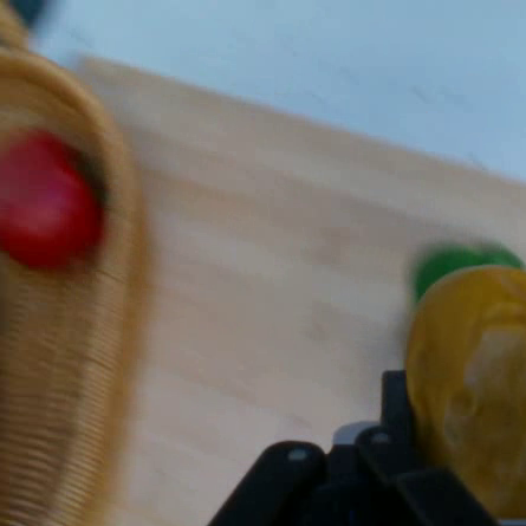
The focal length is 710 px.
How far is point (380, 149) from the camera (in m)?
0.442
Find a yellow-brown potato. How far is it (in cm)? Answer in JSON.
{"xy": [512, 372], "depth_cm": 14.9}
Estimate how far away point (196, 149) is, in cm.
46.0
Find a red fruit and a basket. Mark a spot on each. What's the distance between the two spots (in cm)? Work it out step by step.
Red fruit: at (46, 218), depth ≈ 39.0 cm
Basket: at (59, 322), depth ≈ 41.6 cm
Difference across the image ≈ 5.8 cm
Depth difference = 41.6 − 39.0 = 2.6 cm
Distance = √(difference across the image² + depth difference²) = √(5.8² + 2.6²) = 6.4 cm
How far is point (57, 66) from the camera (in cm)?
41.0
